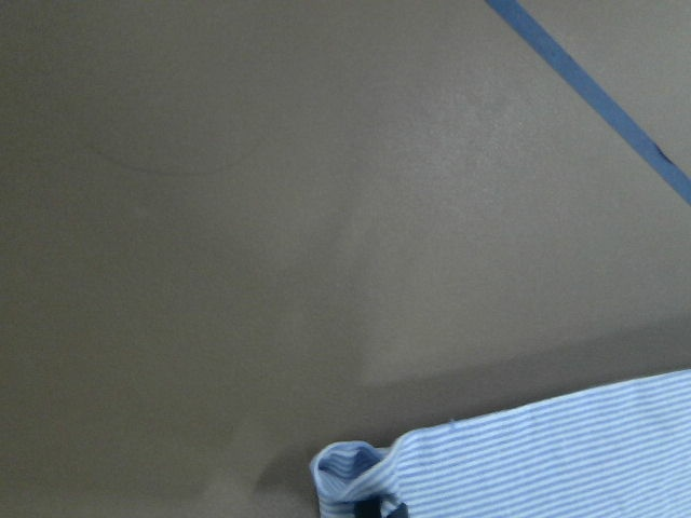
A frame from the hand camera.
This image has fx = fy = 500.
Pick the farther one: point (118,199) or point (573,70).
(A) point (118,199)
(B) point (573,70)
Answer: B
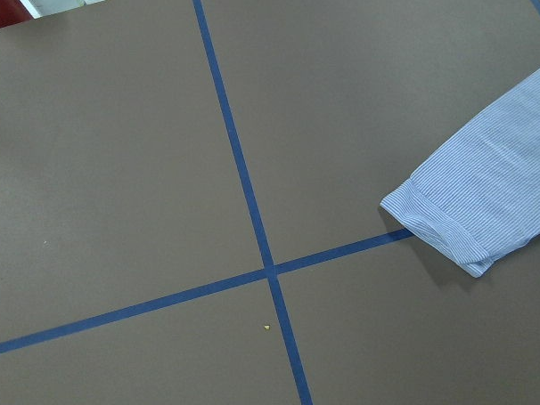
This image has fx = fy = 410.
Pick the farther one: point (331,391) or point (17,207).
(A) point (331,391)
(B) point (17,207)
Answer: B
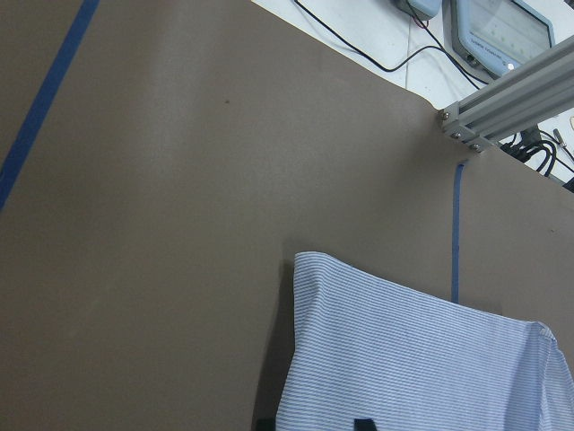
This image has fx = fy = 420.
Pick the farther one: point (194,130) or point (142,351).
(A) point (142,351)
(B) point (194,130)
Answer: B
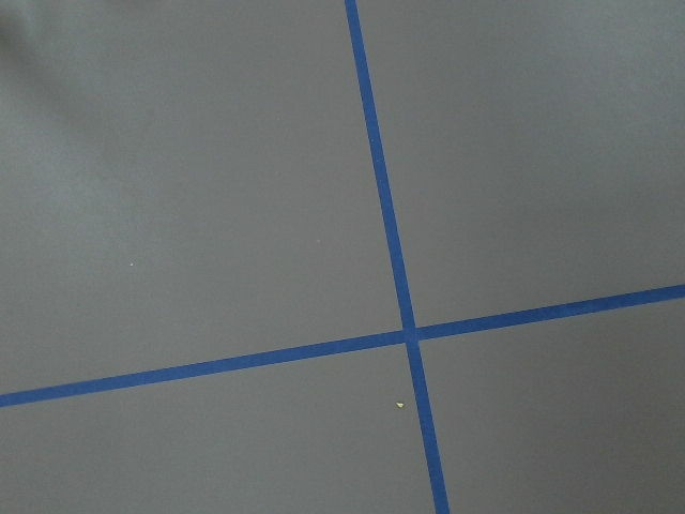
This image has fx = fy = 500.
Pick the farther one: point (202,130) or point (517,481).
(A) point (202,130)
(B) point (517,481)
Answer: A
